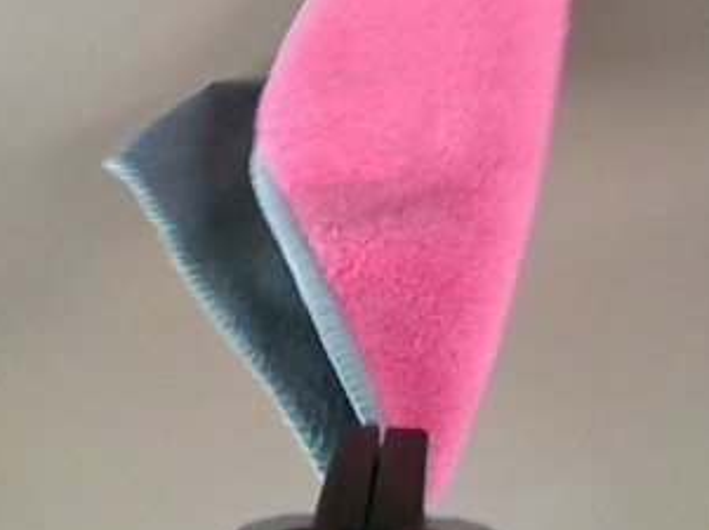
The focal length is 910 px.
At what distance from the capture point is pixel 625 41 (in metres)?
0.39

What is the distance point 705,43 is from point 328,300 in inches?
10.47

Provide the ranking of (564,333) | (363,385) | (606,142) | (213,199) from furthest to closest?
1. (564,333)
2. (606,142)
3. (213,199)
4. (363,385)

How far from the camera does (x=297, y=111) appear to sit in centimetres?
24.1

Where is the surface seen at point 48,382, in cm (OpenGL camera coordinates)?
(-15.3, -5.8, -48.8)

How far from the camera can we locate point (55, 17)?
15.41 inches

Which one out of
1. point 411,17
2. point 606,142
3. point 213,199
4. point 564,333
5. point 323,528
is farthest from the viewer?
point 564,333

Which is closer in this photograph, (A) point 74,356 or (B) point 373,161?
(B) point 373,161

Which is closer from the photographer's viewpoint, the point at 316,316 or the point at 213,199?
the point at 316,316

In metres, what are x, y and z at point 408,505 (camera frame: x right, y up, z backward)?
(0.008, -0.034, -0.137)

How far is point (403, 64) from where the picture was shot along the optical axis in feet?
0.82

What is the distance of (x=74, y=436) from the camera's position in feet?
1.66

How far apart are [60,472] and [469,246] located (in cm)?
37.4

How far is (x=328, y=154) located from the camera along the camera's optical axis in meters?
0.23

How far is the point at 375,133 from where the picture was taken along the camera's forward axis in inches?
9.26

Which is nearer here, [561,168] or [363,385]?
[363,385]

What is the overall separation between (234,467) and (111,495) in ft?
0.23

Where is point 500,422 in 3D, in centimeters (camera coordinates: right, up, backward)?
(7.9, -8.3, -49.5)

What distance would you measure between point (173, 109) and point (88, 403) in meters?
0.17

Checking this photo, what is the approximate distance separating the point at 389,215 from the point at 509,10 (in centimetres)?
9.5

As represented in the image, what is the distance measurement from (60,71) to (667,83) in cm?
27.0

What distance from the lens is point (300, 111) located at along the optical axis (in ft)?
0.79

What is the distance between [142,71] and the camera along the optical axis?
1.321ft
